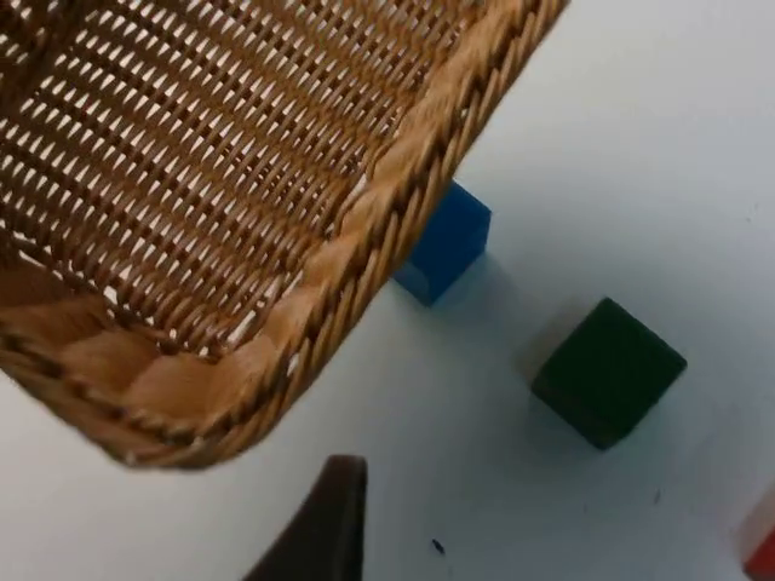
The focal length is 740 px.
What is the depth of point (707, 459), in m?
0.379
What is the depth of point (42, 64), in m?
0.304
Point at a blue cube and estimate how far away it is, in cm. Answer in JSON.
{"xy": [446, 239], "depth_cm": 37.0}
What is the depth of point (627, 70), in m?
0.456
